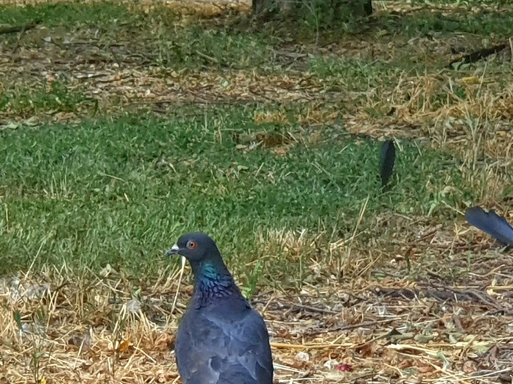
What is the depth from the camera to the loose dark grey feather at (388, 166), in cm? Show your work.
Opposite edges: (390, 139), (383, 187)
Physical size parallel to the image plane ≈ 30.6 cm
Size in the image = √((390 − 383)² + (187 − 139)²) = 49 px
Focal length ≈ 1220 px
Distance from the camera = focal length × physical size ÷ size in the image = 1220 × 30.6 ÷ 49 = 761.9 cm
